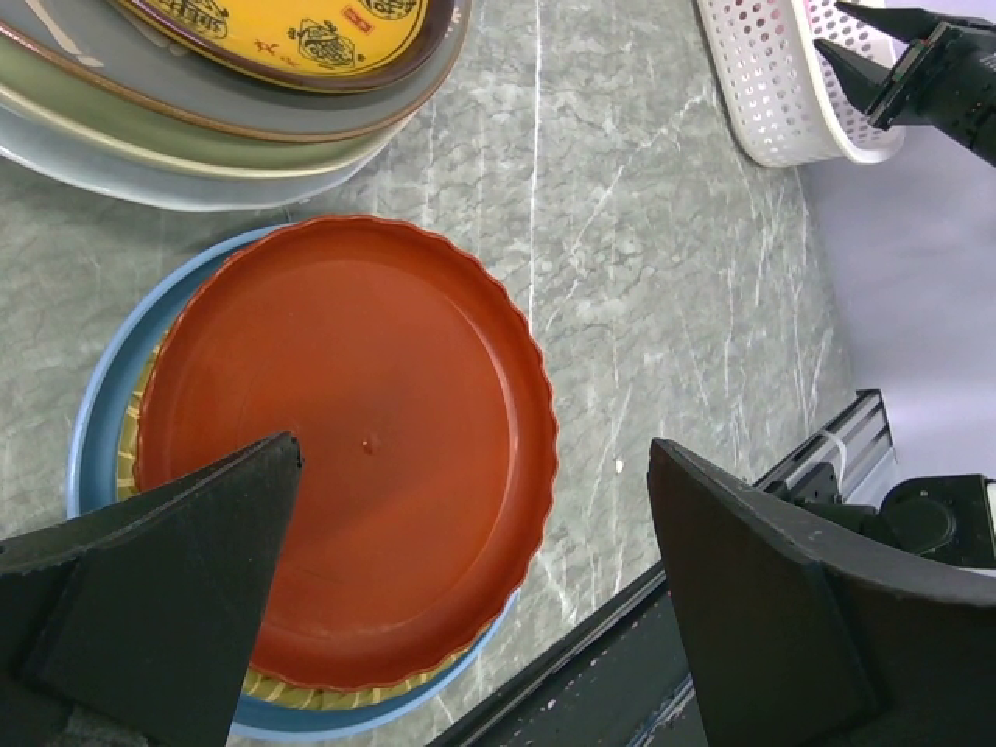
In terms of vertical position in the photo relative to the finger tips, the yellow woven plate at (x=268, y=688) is further down.
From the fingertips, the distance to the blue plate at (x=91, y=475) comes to 123 millimeters.
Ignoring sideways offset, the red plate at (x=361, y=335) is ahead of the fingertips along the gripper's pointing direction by 85 millimeters.
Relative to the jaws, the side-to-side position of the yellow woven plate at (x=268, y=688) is 69 millimeters to the left.
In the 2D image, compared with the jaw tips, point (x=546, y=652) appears lower.
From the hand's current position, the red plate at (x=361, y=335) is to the left.
